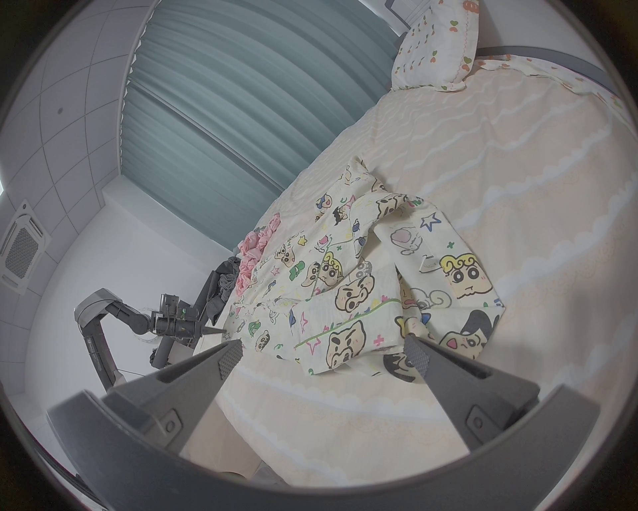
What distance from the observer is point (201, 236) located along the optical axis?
2390mm

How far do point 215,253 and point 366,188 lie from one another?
2.85 m

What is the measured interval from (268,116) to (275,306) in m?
1.56

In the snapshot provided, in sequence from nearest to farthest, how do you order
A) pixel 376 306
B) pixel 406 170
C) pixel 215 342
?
pixel 376 306 < pixel 406 170 < pixel 215 342

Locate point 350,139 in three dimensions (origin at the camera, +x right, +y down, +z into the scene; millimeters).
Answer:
(148, -546, 705)

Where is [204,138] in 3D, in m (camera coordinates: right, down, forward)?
(-1.126, -1.156, 1.294)

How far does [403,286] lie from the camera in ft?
0.46

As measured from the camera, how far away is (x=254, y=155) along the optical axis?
1456 millimetres

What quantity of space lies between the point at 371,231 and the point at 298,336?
167 mm

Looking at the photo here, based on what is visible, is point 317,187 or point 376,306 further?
point 317,187

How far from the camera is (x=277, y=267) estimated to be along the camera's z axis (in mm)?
435

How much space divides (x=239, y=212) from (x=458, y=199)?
7.224 ft

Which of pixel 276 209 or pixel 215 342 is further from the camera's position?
pixel 276 209

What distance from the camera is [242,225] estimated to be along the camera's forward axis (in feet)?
7.03

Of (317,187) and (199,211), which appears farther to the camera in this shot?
(199,211)

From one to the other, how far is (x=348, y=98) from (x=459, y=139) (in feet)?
4.31

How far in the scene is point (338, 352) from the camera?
0.455ft

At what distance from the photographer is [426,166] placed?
213 mm

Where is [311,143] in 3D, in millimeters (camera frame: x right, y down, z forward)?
(-58, -967, 1317)

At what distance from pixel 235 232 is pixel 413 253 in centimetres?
249.2

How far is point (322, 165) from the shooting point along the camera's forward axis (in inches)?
32.50

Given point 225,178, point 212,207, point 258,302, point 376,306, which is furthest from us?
point 212,207

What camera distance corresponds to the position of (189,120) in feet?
3.75
